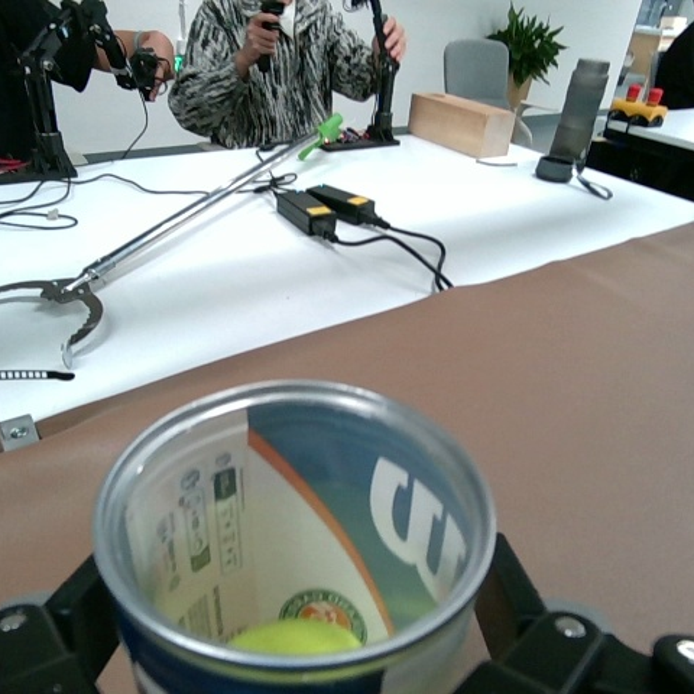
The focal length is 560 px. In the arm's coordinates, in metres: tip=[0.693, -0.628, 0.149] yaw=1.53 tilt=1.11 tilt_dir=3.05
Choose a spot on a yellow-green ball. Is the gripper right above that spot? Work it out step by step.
Yellow-green ball: at (285, 636)
Where the gripper would land: (308, 596)
Error right in the image ≈ -0.006 m
Error up in the image ≈ -0.008 m
Image right, in the arm's axes = (cos(yaw), sin(yaw)) = (cos(1.53), sin(1.53)) = (0.041, 0.999)
Image up, in the arm's axes = (-sin(yaw), cos(yaw)) = (-0.999, 0.041)
Move = error right · image right + error up · image up = -0.006 · (0.041, 0.999) + (-0.008) · (-0.999, 0.041) = (0.008, -0.006) m
New position = tip + move = (0.693, -0.628) + (0.008, -0.006) = (0.701, -0.634) m
Length of the move = √(0.008² + (-0.006)²) = 0.010 m
Lined up (within 0.02 m)? 0.010 < 0.02, so yes
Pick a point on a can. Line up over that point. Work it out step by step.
Can: at (278, 499)
Where the gripper would land: (308, 596)
Error right in the image ≈ -0.010 m
Error up in the image ≈ 0.012 m
Image right, in the arm's axes = (cos(yaw), sin(yaw)) = (cos(1.53), sin(1.53)) = (0.041, 0.999)
Image up, in the arm's axes = (-sin(yaw), cos(yaw)) = (-0.999, 0.041)
Move = error right · image right + error up · image up = -0.010 · (0.041, 0.999) + 0.012 · (-0.999, 0.041) = (-0.012, -0.009) m
New position = tip + move = (0.693, -0.628) + (-0.012, -0.009) = (0.681, -0.637) m
Length of the move = √((-0.012)² + (-0.009)²) = 0.015 m
Lined up already (within 0.02 m)? 0.015 < 0.02, so yes
